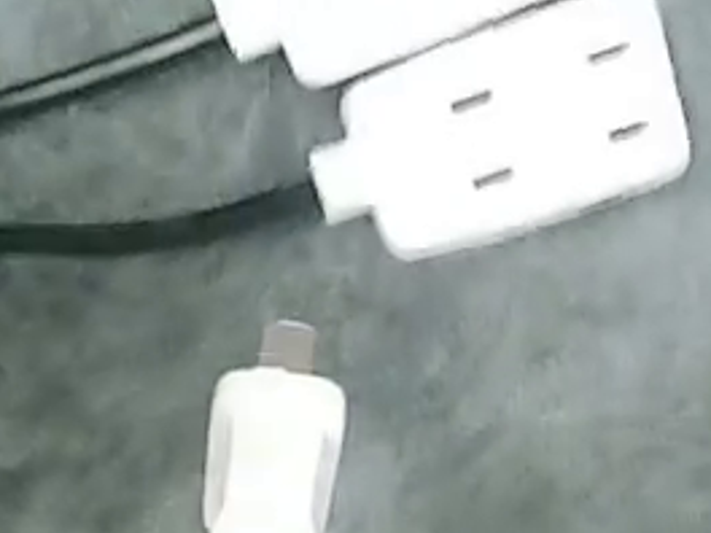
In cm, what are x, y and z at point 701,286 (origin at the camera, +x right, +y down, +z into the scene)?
(6.1, 0.4, 21.5)

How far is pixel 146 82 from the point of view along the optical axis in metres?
0.198

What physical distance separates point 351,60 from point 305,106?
19 millimetres

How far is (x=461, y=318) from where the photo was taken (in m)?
0.210

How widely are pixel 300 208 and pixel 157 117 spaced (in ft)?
0.089

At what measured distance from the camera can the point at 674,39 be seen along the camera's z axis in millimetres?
210

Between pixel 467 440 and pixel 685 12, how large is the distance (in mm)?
81

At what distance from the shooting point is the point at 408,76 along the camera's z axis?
7.37 inches

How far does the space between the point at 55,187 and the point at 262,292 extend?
0.123 feet

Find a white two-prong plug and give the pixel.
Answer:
(270, 445)

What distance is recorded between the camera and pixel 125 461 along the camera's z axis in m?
0.204

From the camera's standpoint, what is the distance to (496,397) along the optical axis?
0.212 m

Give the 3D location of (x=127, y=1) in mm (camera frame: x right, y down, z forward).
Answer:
(-36, -41, 197)

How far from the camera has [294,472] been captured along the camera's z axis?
0.132 meters

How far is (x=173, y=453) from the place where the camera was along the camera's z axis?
0.205 meters
